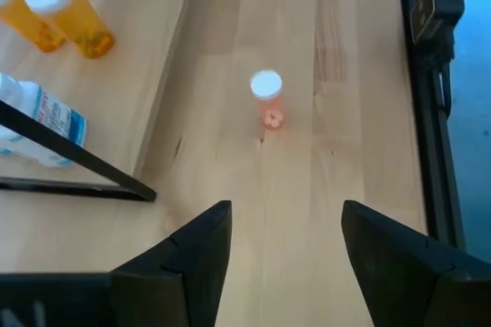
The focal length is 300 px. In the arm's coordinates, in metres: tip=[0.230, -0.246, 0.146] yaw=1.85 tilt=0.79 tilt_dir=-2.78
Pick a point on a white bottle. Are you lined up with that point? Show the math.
White bottle: pixel (23, 94)
Spot straight below the gripper: (287, 266)
Gap right in the picture ~ -0.188 m
Gap up in the picture ~ 0.109 m
Picture right, in the arm's axes = (cos(yaw), sin(yaw)) = (cos(1.85), sin(1.85)) = (-0.276, 0.961)
Picture up, in the arm's axes = (-sin(yaw), cos(yaw)) = (-0.961, -0.276)
Move = gap right * picture right + gap up * picture up = -0.188 * (-0.276, 0.961) + 0.109 * (-0.961, -0.276) = (-0.053, -0.211) m
New position = tip + move = (0.230, -0.246) + (-0.053, -0.211) = (0.177, -0.457) m
Distance to move = sqrt((-0.053)**2 + (-0.211)**2) = 0.218 m
Lined up (within 0.02 m)? 0.218 >= 0.02, so no
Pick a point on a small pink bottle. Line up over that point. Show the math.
Small pink bottle: pixel (265, 81)
Spot straight below the gripper: (287, 266)
Gap right in the picture ~ -0.012 m
Gap up in the picture ~ 0.142 m
Picture right, in the arm's axes = (cos(yaw), sin(yaw)) = (cos(1.85), sin(1.85)) = (-0.276, 0.961)
Picture up, in the arm's axes = (-sin(yaw), cos(yaw)) = (-0.961, -0.276)
Move = gap right * picture right + gap up * picture up = -0.012 * (-0.276, 0.961) + 0.142 * (-0.961, -0.276) = (-0.133, -0.051) m
New position = tip + move = (0.230, -0.246) + (-0.133, -0.051) = (0.097, -0.297) m
Distance to move = sqrt((-0.133)**2 + (-0.051)**2) = 0.142 m
Lined up before moving (within 0.02 m)? 0.142 >= 0.02, so no
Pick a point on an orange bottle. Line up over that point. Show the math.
Orange bottle: pixel (69, 14)
Spot straight below the gripper: (287, 266)
Gap right in the picture ~ -0.187 m
Gap up in the picture ~ 0.208 m
Picture right, in the arm's axes = (cos(yaw), sin(yaw)) = (cos(1.85), sin(1.85)) = (-0.276, 0.961)
Picture up, in the arm's axes = (-sin(yaw), cos(yaw)) = (-0.961, -0.276)
Move = gap right * picture right + gap up * picture up = -0.187 * (-0.276, 0.961) + 0.208 * (-0.961, -0.276) = (-0.148, -0.237) m
New position = tip + move = (0.230, -0.246) + (-0.148, -0.237) = (0.082, -0.483) m
Distance to move = sqrt((-0.148)**2 + (-0.237)**2) = 0.279 m
Lined up before moving (within 0.02 m)? 0.279 >= 0.02, so no
